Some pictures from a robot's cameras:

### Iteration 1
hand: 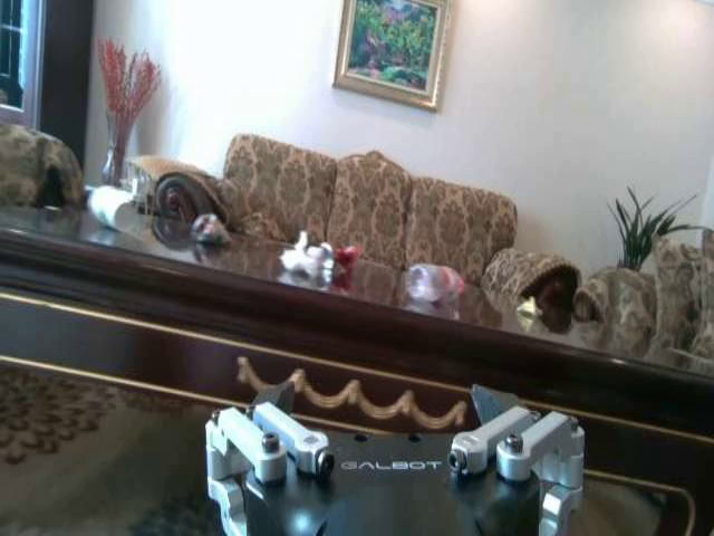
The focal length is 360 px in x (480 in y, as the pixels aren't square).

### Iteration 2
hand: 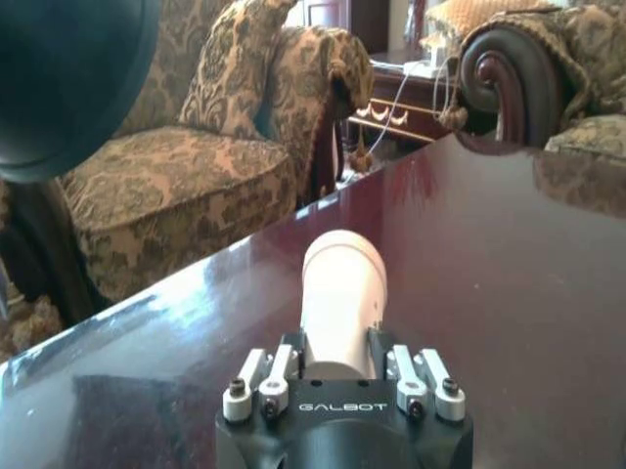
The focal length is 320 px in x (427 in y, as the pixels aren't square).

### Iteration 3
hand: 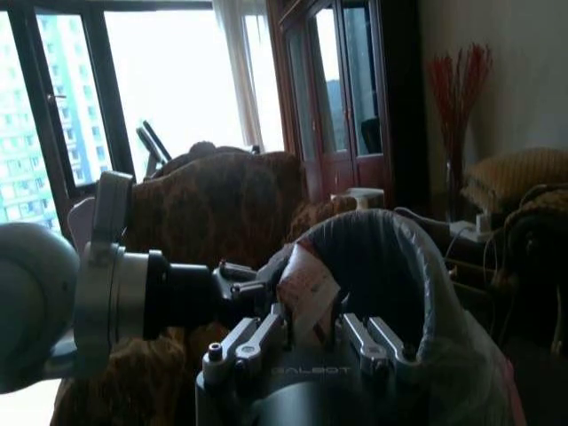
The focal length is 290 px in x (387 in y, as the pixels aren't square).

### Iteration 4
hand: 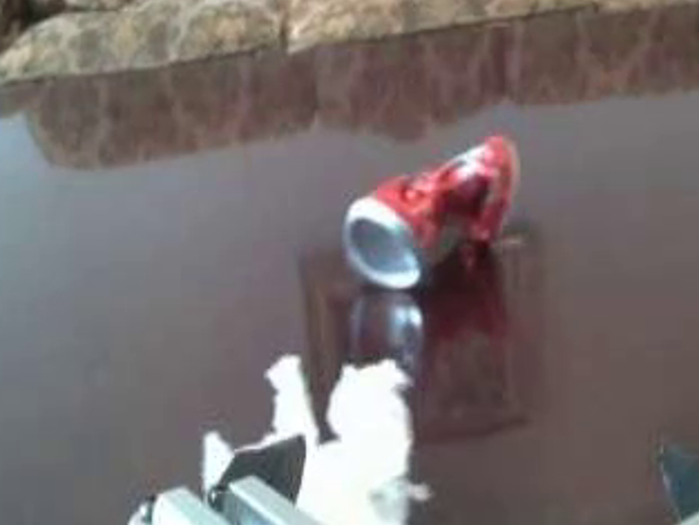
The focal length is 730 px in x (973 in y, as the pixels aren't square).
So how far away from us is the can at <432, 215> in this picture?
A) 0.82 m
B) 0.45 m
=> B) 0.45 m
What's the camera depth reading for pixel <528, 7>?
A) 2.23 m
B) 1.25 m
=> B) 1.25 m
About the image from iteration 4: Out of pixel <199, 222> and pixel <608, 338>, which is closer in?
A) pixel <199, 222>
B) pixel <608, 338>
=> B) pixel <608, 338>
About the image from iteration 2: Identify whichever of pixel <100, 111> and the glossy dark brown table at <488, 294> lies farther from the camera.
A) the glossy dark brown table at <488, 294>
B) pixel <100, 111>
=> A) the glossy dark brown table at <488, 294>
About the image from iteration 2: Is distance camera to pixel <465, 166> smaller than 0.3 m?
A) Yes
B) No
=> B) No
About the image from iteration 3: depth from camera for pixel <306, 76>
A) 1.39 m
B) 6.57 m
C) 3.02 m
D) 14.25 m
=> C) 3.02 m
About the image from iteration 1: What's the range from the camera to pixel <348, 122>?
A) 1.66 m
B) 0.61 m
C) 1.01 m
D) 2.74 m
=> D) 2.74 m
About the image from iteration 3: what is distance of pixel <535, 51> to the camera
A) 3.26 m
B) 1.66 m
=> B) 1.66 m
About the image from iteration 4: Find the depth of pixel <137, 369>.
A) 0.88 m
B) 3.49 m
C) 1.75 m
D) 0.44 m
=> D) 0.44 m
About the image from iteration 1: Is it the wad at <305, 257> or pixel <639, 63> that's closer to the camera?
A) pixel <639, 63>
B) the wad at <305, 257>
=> B) the wad at <305, 257>
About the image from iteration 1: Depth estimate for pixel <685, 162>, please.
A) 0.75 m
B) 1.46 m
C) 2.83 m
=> C) 2.83 m
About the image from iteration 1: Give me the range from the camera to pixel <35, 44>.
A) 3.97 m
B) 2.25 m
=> B) 2.25 m
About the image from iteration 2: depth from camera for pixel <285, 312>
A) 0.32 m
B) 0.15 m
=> A) 0.32 m
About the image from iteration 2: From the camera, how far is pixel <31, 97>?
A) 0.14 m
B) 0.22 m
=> B) 0.22 m
